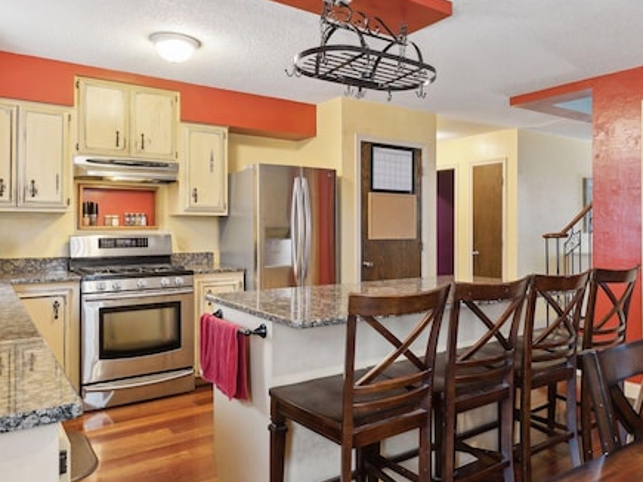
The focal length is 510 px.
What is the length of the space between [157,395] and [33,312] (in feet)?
3.46

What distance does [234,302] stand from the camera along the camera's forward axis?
2.33m

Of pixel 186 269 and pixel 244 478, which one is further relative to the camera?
pixel 186 269

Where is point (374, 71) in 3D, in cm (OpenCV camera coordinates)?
(23, -74, 220)

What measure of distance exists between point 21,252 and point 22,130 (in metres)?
0.95

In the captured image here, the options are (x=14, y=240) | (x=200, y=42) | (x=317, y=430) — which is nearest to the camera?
(x=317, y=430)

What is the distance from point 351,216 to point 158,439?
8.48ft

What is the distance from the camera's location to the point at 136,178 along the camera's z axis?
13.8ft

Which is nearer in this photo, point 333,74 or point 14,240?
point 333,74

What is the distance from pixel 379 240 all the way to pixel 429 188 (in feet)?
2.83

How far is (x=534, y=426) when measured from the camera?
2.60 meters

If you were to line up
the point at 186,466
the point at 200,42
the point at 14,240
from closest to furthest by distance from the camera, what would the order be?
1. the point at 186,466
2. the point at 200,42
3. the point at 14,240

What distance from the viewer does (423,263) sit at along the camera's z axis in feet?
17.5

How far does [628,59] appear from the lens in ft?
11.8

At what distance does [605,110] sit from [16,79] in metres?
4.41

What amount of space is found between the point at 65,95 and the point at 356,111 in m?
2.45

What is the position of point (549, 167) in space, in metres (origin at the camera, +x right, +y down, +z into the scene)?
(2.94, -0.94, 6.46)

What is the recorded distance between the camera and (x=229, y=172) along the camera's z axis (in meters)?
4.86

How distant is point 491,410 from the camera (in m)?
2.68

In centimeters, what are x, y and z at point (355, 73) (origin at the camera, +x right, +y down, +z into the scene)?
(15, -76, 228)

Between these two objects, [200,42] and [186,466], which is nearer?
[186,466]

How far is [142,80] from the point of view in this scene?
13.5ft

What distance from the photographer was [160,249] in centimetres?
439
